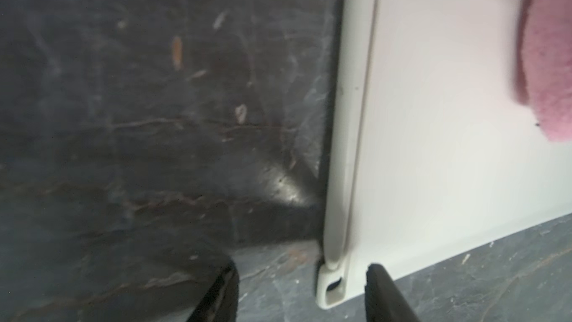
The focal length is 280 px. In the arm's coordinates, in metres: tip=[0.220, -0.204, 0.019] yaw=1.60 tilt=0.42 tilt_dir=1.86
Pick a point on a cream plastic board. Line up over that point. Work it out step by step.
Cream plastic board: pixel (447, 171)
Where the gripper would land: (288, 267)
Offset right in the picture ≈ 0.067 m
Offset up in the picture ≈ 0.025 m
Picture right, in the arm's axes = (cos(yaw), sin(yaw)) = (cos(1.60), sin(1.60)) = (-0.029, 1.000)
Picture up, in the arm's axes = (-sin(yaw), cos(yaw)) = (-1.000, -0.029)
Move = offset right × picture right + offset up × picture up = 0.067 × (-0.029, 1.000) + 0.025 × (-1.000, -0.029) = (-0.027, 0.066) m
New position = tip + move = (0.220, -0.204) + (-0.027, 0.066) = (0.193, -0.138) m
Length of the move = √((-0.027)² + 0.066²) = 0.071 m
Already lined up (within 0.02 m)? 0.071 ≥ 0.02, so no
